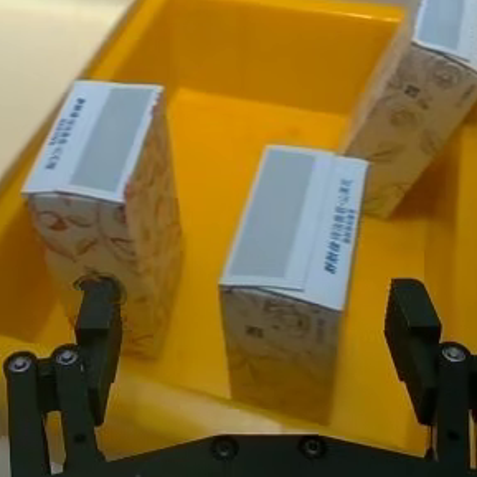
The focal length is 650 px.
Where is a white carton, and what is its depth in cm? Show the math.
Pixel: (284, 283)
Opposite edges: (225, 271), (347, 290)
Size in pixels = √((347 − 225)² + (290 − 271)²) = 123 px
True size ≈ 3.4 cm
Depth = focal length × true size / size in pixels = 650 × 3.4 / 123 = 18.0 cm
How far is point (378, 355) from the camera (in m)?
0.276
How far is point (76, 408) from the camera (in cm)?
14.1
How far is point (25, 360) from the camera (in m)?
0.150
